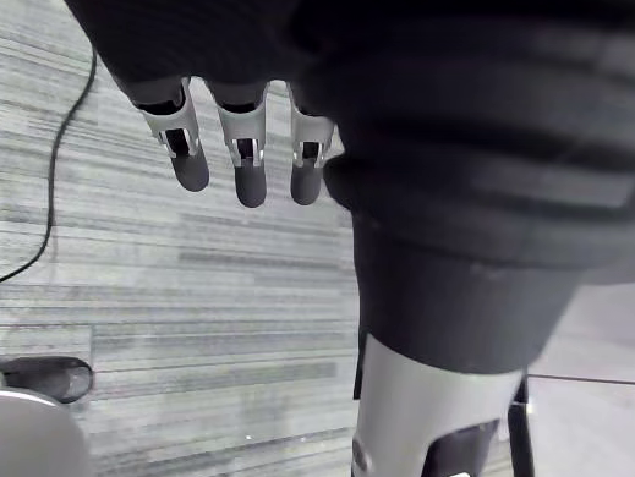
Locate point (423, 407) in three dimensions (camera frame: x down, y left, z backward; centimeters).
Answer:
(2.9, -1.8, -6.1)

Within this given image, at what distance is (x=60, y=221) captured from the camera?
589 mm

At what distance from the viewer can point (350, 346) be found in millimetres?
788

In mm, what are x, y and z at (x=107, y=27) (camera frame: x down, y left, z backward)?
(-35, 35, -63)

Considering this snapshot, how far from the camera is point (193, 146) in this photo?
6.31 inches

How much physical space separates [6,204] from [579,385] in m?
1.206

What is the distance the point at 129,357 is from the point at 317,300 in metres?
0.358

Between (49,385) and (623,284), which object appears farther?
(623,284)

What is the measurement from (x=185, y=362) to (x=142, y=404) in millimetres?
85

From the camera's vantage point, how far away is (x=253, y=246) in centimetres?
73.4

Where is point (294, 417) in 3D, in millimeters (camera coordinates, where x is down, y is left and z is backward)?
(341, 45, -692)

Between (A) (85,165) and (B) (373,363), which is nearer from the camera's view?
(B) (373,363)

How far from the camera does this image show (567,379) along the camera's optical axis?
894 millimetres

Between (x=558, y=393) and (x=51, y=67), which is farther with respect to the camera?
(x=558, y=393)

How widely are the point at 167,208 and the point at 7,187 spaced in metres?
0.223

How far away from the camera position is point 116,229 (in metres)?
0.622

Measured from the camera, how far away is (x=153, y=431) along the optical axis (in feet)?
1.894

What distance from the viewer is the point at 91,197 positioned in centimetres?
61.6

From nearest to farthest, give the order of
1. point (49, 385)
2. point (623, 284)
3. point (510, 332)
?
point (510, 332) → point (49, 385) → point (623, 284)

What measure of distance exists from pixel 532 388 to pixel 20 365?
3.631 feet

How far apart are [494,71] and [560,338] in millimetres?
1086

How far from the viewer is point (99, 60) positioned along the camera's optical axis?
0.671m

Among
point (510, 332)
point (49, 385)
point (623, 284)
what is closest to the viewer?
point (510, 332)
